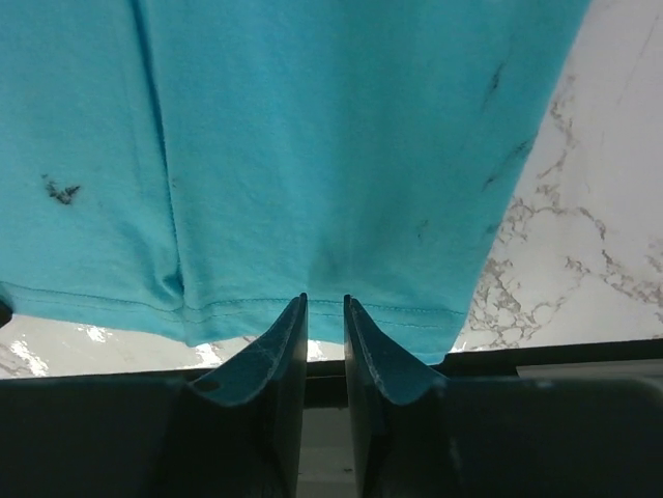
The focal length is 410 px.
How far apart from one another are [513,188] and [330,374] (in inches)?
4.96

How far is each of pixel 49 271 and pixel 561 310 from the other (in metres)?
0.211

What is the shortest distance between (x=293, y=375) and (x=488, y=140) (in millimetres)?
89

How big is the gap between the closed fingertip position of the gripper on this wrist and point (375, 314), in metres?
0.028

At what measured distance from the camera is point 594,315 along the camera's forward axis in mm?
164

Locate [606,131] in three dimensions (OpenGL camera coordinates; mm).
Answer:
(84, 36, -121)

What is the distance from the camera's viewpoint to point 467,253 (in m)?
0.147

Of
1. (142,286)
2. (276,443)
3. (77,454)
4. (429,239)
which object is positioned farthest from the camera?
(142,286)

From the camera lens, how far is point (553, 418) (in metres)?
0.032

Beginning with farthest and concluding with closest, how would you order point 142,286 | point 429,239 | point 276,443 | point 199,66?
point 142,286 → point 429,239 → point 199,66 → point 276,443

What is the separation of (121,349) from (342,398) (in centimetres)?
11.5

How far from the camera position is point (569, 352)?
7.15 inches

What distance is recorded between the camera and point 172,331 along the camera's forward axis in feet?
0.585

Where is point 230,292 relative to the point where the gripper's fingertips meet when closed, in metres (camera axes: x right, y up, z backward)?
(-0.038, 0.004, -0.015)

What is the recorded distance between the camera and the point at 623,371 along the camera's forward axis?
0.185m

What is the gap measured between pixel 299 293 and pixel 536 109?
0.103 meters

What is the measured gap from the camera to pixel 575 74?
113 millimetres

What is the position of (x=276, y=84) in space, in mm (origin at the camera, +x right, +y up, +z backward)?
(-15, 48, -116)

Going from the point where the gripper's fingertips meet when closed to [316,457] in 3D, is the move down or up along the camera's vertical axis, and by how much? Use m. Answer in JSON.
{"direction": "down", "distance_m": 0.103}

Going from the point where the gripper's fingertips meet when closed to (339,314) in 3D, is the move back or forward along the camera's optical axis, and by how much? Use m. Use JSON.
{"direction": "forward", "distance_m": 0.020}

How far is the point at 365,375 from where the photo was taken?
0.080 meters

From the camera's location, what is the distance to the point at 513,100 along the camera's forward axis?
0.115 metres

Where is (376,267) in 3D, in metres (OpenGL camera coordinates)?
(0.018, -0.006, -0.153)

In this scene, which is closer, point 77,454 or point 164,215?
point 77,454

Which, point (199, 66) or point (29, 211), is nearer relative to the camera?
point (199, 66)

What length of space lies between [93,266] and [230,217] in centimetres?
6.5

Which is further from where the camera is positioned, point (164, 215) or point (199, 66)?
point (164, 215)
